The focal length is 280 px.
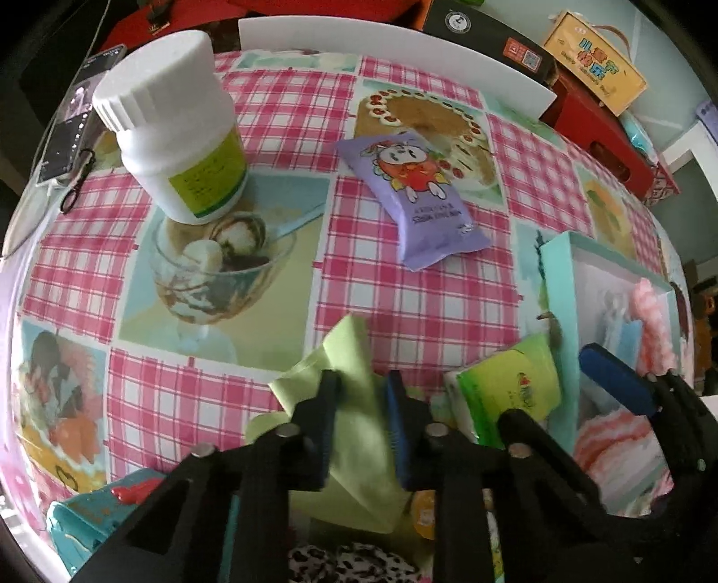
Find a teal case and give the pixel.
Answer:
(89, 515)

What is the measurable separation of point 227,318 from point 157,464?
0.10m

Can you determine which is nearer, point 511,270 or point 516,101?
point 511,270

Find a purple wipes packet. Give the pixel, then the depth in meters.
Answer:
(413, 197), 0.139 meters

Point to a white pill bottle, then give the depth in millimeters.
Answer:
(173, 126), 67 millimeters

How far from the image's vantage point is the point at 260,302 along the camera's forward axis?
0.435ft

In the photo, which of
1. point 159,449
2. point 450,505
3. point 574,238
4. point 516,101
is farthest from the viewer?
point 516,101

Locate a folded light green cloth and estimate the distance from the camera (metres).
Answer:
(354,430), 0.110 metres

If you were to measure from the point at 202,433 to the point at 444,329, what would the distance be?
139mm

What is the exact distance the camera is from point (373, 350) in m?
0.14

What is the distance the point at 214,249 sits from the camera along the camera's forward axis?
0.14 meters

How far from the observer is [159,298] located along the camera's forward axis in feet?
0.41

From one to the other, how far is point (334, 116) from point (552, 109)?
1.205 ft

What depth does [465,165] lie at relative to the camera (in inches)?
6.79

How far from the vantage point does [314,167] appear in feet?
0.51

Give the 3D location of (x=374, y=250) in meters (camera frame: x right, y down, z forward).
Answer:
(0.009, -0.031, 0.147)

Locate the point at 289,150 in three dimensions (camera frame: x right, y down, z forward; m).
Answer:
(-0.044, -0.103, 0.155)

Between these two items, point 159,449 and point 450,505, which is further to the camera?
point 159,449

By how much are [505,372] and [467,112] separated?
0.22 meters

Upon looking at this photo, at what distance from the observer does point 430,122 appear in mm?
178

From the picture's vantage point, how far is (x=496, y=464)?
2.53 inches
